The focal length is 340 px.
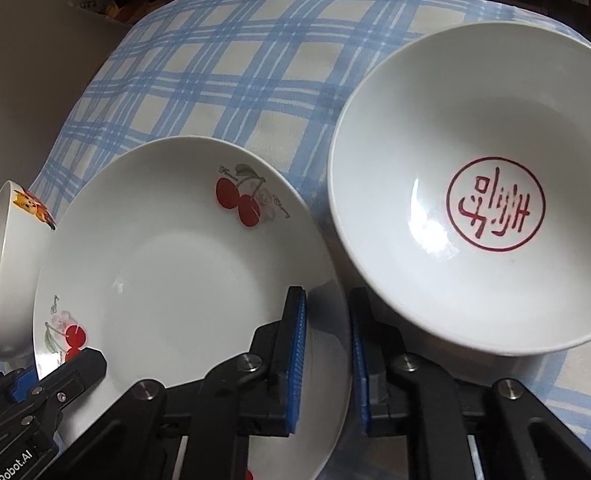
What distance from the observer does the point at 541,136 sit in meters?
0.102

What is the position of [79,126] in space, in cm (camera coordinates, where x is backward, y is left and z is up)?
(-28.8, 23.1, 11.3)

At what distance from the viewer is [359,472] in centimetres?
10.4

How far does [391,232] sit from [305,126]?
0.077 meters

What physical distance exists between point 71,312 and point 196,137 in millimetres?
133

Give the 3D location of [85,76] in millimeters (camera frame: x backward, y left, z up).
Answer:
(-837, 694, 502)

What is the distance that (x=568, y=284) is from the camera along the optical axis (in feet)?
0.286

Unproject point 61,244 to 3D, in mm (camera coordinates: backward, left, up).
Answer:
(-167, 141, -6)

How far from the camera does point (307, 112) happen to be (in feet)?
0.527

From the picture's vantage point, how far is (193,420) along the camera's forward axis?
0.063 metres

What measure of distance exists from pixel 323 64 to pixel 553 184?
0.130m

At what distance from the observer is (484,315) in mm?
97

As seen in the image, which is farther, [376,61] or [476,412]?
[376,61]

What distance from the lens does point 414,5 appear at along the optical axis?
0.158 metres

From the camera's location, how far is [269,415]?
2.71 inches

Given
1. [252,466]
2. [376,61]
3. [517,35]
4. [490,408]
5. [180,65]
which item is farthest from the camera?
[180,65]

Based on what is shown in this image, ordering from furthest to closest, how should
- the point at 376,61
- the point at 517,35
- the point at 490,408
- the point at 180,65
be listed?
1. the point at 180,65
2. the point at 376,61
3. the point at 517,35
4. the point at 490,408

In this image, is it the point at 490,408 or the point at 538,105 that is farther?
the point at 538,105

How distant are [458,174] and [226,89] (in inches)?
5.65

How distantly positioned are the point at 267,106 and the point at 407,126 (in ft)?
0.279

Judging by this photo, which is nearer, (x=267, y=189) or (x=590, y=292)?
(x=590, y=292)

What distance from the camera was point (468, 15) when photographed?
0.472ft

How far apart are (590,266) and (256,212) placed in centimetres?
13.4
